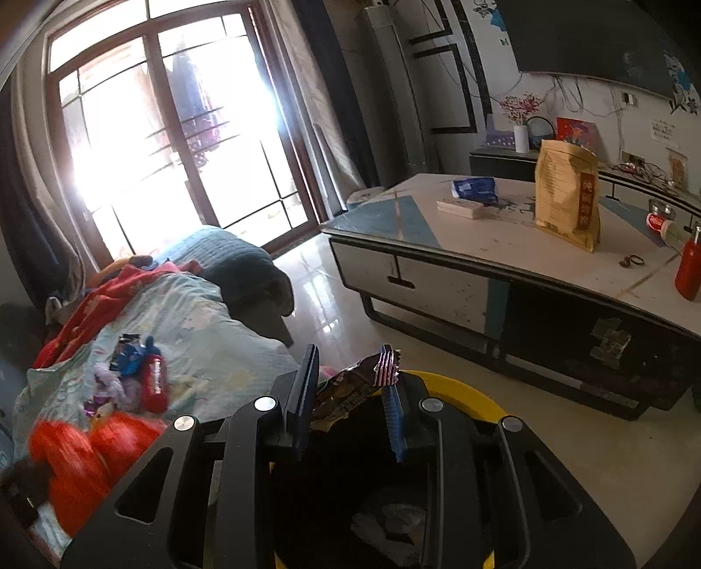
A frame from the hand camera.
Which of these two is further from the camera: the spot at pixel (227, 182), the spot at pixel (148, 150)?
spot at pixel (227, 182)
Which is nearer to us in this shot, the spot at pixel (365, 108) or the spot at pixel (359, 264)?
spot at pixel (359, 264)
What distance separates the spot at pixel (351, 253) from the camera (centimeters)? Leave out the unit.
93.3
Given the spot at pixel (422, 356) and the spot at pixel (544, 102), return the one closer to the camera.
spot at pixel (422, 356)
What is the distance between the spot at pixel (365, 108) and the spot at pixel (351, 253), measured point to point (centimeters)? Leave out the unit.
159.1
